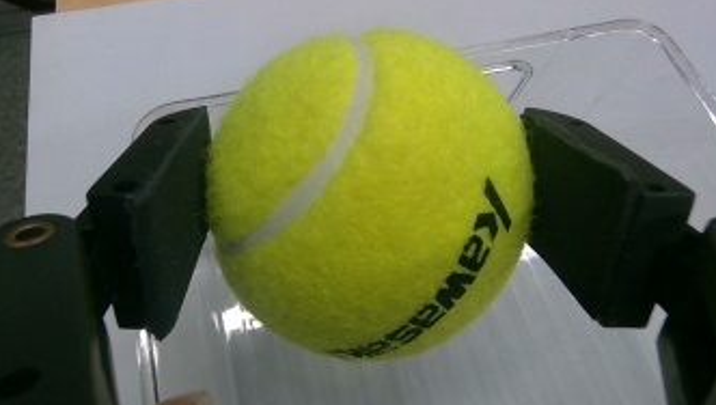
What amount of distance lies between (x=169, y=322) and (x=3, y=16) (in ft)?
4.408

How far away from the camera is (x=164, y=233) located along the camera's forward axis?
8.0cm

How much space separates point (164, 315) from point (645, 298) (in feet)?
0.279

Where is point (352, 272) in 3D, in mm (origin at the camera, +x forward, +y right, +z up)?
(81, -1, -12)

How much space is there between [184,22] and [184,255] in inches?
7.28

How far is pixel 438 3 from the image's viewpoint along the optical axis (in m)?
0.245

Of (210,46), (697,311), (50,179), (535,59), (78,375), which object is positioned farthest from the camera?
(210,46)

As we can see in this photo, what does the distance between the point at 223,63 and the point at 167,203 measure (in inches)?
6.38

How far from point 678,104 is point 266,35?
0.657 feet

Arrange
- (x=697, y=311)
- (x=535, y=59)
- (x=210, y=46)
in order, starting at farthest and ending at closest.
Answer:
(x=210, y=46) > (x=535, y=59) > (x=697, y=311)

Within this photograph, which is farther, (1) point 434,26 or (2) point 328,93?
(1) point 434,26

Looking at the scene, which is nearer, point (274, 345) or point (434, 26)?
point (274, 345)

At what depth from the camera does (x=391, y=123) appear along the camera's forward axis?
78 mm

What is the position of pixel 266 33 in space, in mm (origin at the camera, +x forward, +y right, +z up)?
(232, -47, 86)

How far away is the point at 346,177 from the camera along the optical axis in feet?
0.255

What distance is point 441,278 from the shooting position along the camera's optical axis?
3.32 inches

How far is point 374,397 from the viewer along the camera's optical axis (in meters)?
0.154

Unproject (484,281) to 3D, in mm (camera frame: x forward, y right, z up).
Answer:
(90, 24, -15)

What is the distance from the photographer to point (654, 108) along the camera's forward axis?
22.0 cm

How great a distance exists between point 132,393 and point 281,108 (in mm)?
117

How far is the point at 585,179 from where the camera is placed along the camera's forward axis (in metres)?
0.088

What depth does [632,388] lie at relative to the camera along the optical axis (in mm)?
166

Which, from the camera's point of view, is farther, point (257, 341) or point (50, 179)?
point (50, 179)
